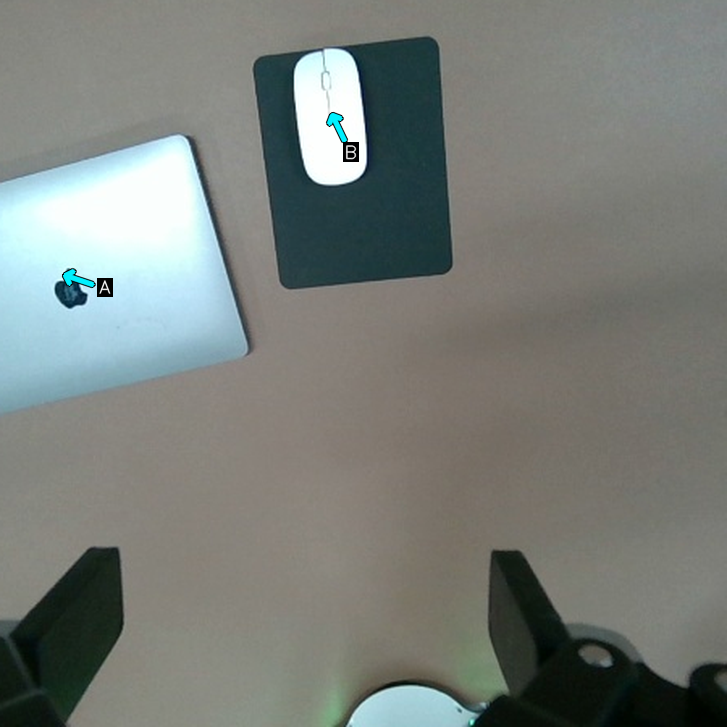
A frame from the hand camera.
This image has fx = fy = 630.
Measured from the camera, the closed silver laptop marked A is sixty centimetres away.
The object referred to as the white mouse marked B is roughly eleven centimetres long.
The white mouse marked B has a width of six centimetres.
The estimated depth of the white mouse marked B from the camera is fifty-four centimetres.
